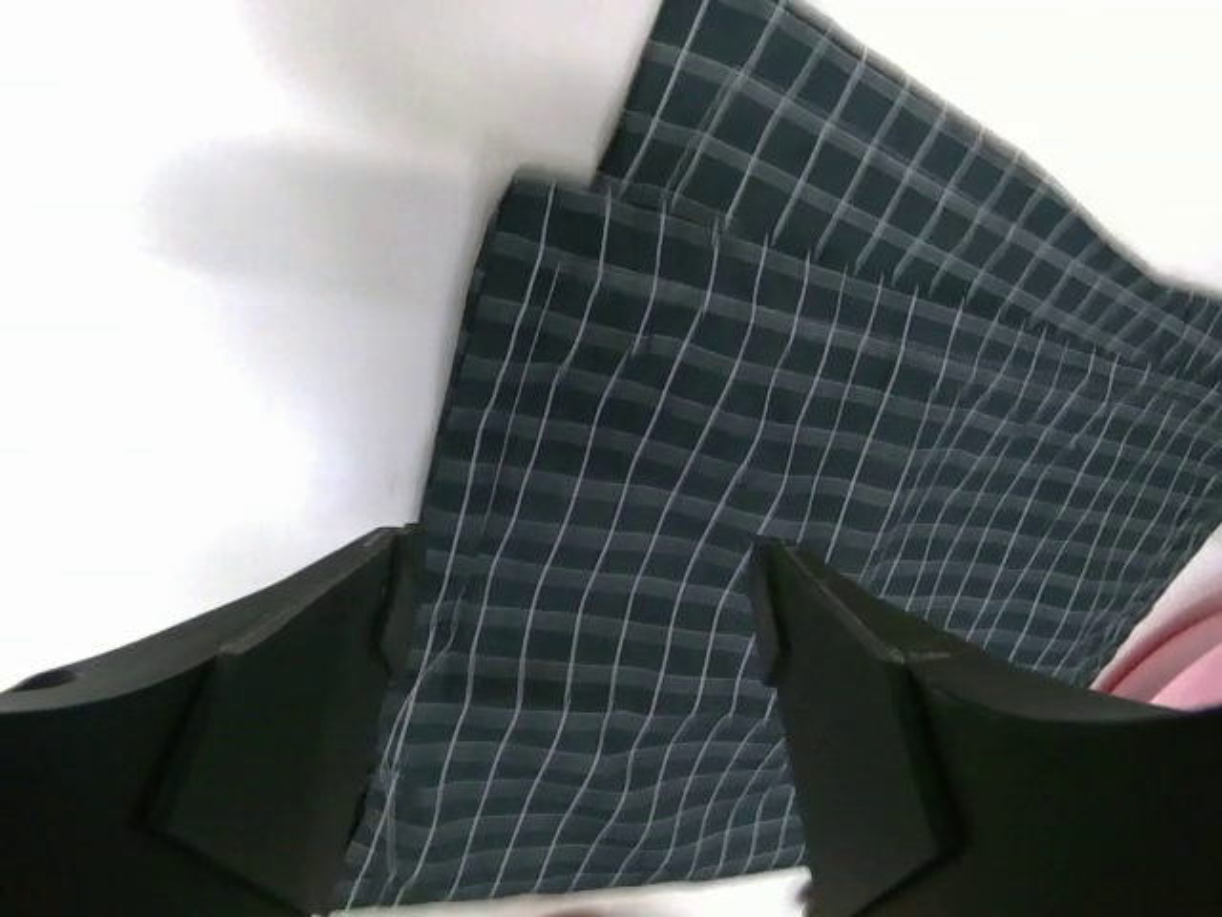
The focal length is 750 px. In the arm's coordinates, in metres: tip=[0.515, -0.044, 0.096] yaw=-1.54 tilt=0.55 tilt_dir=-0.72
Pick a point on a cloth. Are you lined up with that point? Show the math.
Cloth: at (821, 319)
Where the gripper would land: (491, 410)
Offset right in the picture ≈ 0.103 m
Offset up in the picture ≈ 0.016 m
Picture right, in the arm's axes = (cos(yaw), sin(yaw)) = (cos(-1.54), sin(-1.54)) = (0.031, -1.000)
Picture up, in the arm's axes = (-sin(yaw), cos(yaw)) = (1.000, 0.031)
Move = offset right × picture right + offset up × picture up = 0.103 × (0.031, -1.000) + 0.016 × (1.000, 0.031) = (0.019, -0.103) m
Target = tip + move = (0.515, -0.044) + (0.019, -0.103) = (0.534, -0.147) m
Length of the move = √(0.019² + (-0.103)²) = 0.105 m
Lined up (within 0.02 m)? 0.105 ≥ 0.02, so no
